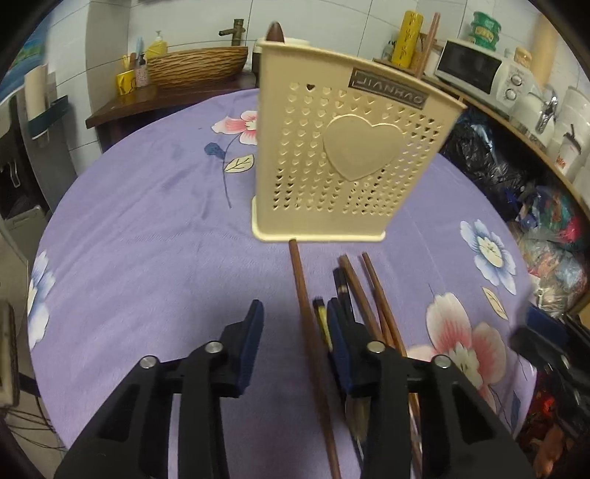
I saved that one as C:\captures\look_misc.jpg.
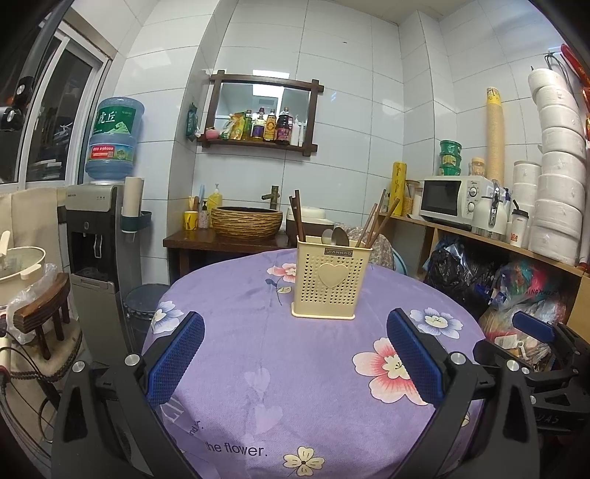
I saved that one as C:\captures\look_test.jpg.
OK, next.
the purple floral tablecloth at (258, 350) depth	324 mm
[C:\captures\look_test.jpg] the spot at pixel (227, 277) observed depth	590 mm
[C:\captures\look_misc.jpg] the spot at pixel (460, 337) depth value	161 mm
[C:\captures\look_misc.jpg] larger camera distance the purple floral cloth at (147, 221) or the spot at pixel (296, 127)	the purple floral cloth at (147, 221)
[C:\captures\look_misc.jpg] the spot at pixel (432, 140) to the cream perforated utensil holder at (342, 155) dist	71 mm
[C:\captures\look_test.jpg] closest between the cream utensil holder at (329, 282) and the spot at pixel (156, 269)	the cream utensil holder at (329, 282)
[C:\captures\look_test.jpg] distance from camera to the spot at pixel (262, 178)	1405 mm
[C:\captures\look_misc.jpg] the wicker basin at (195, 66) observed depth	475 mm
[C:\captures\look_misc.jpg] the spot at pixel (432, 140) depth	128 mm
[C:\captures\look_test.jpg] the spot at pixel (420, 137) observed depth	1272 mm
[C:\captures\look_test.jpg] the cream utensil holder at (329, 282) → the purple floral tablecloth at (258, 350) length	184 mm
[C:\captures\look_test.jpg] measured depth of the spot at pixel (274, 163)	1398 mm
